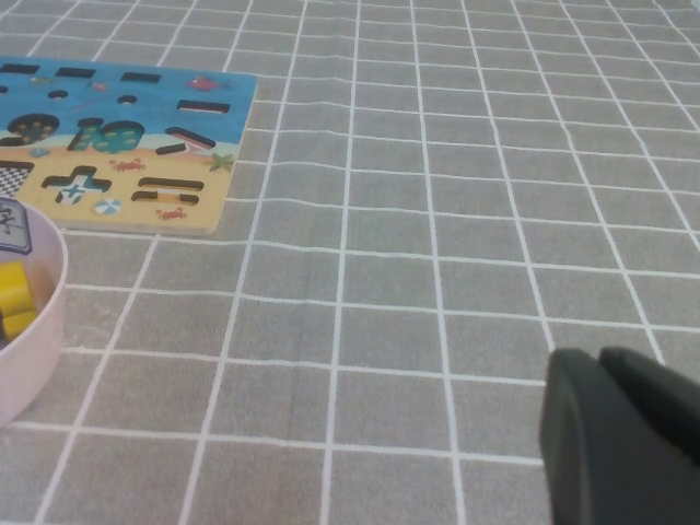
**I'd like the distance from the camera to pixel (522, 294). Report lengths in cm.**
About 27.6 cm.

**Distance of pixel (620, 261) from the lens? Report lengths in cm.**
About 29.4 cm.

**How far does pixel (620, 183) lie from the point of view of this shot? Report lengths in cm.**
About 34.2 cm.

**Find the distance between pixel (499, 395) and the camera. Report lengths in cm.**
About 23.6 cm.

**What's the distance from my viewpoint to pixel (115, 399)? Report lengths in cm.**
About 22.7 cm.

**If I'm looking through this camera, how far away is pixel (693, 161)? Report lengths in cm.**
About 36.0 cm.

**Give me the depth of pixel (665, 155). Report lengths in cm.**
About 36.3 cm.

